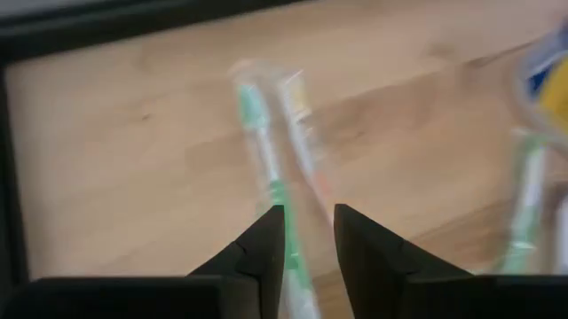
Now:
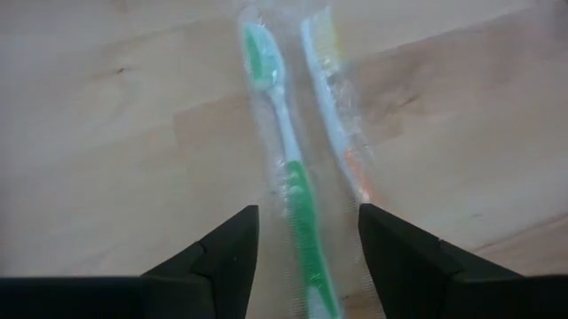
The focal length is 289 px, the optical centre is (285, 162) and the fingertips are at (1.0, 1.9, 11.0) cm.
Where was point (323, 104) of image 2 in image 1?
[295, 139]
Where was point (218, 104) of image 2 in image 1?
[220, 140]
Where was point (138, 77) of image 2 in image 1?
[158, 122]
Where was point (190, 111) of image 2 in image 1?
[198, 146]
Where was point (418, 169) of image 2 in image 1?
[366, 184]
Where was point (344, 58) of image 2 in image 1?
[310, 107]
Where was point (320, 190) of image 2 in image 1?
[295, 200]
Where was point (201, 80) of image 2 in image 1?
[207, 123]
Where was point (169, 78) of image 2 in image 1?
[182, 123]
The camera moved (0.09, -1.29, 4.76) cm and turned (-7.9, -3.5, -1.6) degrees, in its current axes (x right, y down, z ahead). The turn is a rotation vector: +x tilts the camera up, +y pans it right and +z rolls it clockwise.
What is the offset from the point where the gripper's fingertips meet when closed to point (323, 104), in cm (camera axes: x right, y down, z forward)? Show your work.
Same point in image 1: (295, 139)
Lens distortion: small
With the camera's turn undone = (295, 139) rotated by (7.9, 3.5, 1.6) degrees = (314, 99)
Disparity in x = 314 - 323 = -9 px, too small to triangulate
Depth by eye ≈ 13.7 cm
Right of the camera = (x - centre x) × depth / focal length = (323 - 285) × 13.7 / 289 = 1.8 cm
Down from the camera = (y - centre y) × depth / focal length = (104 - 162) × 13.7 / 289 = -2.7 cm
From the fingertips = (right, down, depth) - fingertips = (1.8, -2.7, 13.7) - (1.0, 1.9, 11.0) = (0.8, -4.6, 2.7) cm
Between the fingers? no
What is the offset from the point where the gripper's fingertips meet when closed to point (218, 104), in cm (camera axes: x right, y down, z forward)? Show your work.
Same point in image 1: (220, 140)
Lens distortion: small
With the camera's turn undone = (220, 140) rotated by (7.9, 3.5, 1.6) degrees = (238, 98)
Disparity in x = 238 - 218 = 20 px
Pixels from centre = 238 - 285 = -47 px
Depth = (focal length × move right - pixels from centre × move ahead) / disparity = (289 × 0.09 - (-47) × 4.76) / 20 = (26.01 - (-223.72)) / 20 = 249.73 / 20 = 12.5 cm
Right of the camera = (x - centre x) × depth / focal length = (218 - 285) × 12.5 / 289 = -2.9 cm
Down from the camera = (y - centre y) × depth / focal length = (104 - 162) × 12.5 / 289 = -2.5 cm
From the fingertips = (right, down, depth) - fingertips = (-2.9, -2.5, 12.5) - (1.0, 1.9, 11.0) = (-3.9, -4.4, 1.5) cm
Between the fingers? no
